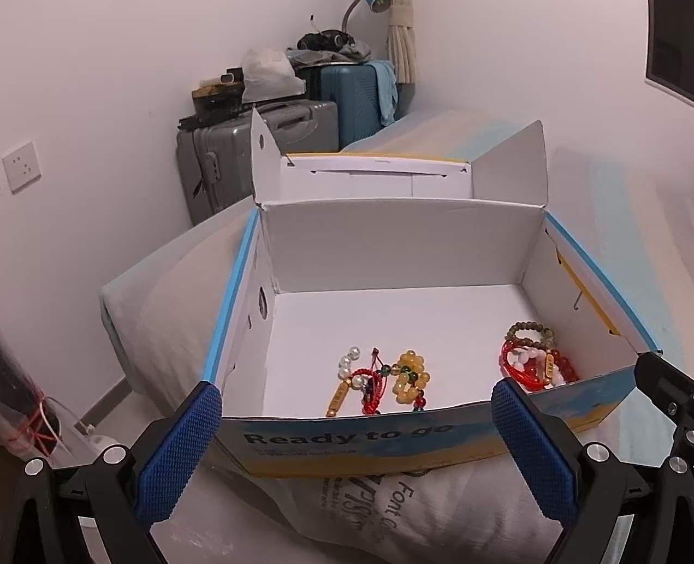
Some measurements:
A string stretched from the point at x=76, y=340 to the point at x=270, y=42 would measure 110.1 centimetres.
The point at x=76, y=340 lies at roughly 69.4 centimetres from the camera.
Out of the point at x=174, y=552 and the point at x=270, y=42, the one further from the camera is the point at x=270, y=42.
The estimated depth of the point at x=455, y=72 from the camera is 112.1 centimetres.
Taking the point at x=361, y=194 as the reference, the point at x=411, y=135 is farther away by 41.7 centimetres.
In this image, the depth of the point at x=595, y=310 is roughly 26.1 centimetres.
